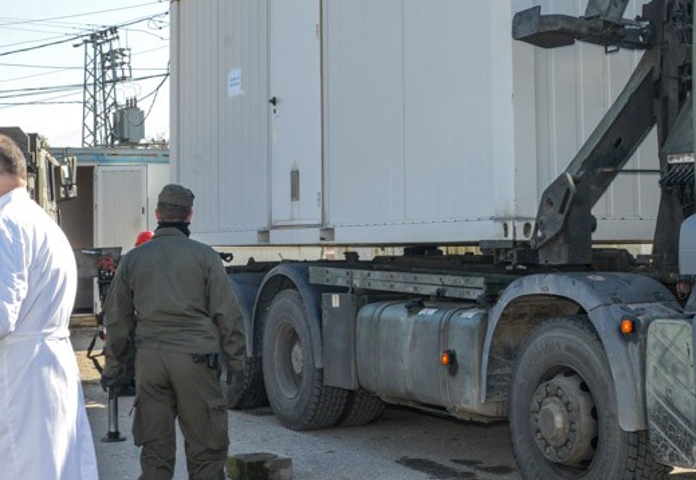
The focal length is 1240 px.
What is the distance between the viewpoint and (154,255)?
5.78m

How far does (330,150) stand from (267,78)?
131cm

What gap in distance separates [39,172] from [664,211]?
778 cm

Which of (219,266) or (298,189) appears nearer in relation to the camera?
(219,266)

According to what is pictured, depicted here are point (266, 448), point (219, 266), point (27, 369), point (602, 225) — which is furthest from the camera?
point (266, 448)

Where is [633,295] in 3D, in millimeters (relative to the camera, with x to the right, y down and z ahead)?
(1378, 265, 6057)

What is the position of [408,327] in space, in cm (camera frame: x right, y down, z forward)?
(38, 55, 787)

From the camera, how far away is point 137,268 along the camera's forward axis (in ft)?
19.0

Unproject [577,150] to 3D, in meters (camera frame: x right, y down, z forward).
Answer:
(1.26, -0.49, 6.85)

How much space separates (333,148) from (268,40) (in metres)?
1.51

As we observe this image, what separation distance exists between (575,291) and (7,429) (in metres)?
3.21

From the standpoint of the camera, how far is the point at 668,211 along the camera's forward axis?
6524 millimetres

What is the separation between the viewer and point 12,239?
386cm

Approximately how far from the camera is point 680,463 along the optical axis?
5.52 m

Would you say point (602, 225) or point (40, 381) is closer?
point (40, 381)

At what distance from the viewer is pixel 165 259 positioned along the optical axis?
5.76 m

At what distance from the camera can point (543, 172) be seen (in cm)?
677

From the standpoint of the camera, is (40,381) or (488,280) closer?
(40,381)

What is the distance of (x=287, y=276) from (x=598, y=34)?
13.0ft

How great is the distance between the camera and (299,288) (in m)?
9.41

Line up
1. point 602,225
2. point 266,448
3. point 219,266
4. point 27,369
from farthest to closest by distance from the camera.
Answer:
point 266,448 → point 602,225 → point 219,266 → point 27,369

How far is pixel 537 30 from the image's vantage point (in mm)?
6383

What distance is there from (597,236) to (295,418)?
3.37 metres
